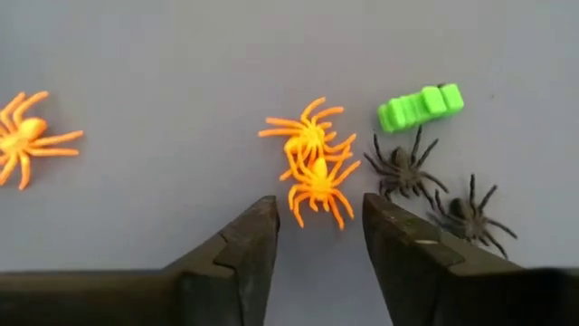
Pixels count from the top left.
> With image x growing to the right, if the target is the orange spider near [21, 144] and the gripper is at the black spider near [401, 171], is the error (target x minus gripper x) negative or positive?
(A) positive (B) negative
B
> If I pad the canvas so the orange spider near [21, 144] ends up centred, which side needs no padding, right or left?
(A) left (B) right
B
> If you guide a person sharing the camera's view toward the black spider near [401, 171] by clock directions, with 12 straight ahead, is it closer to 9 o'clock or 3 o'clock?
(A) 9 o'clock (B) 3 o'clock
B
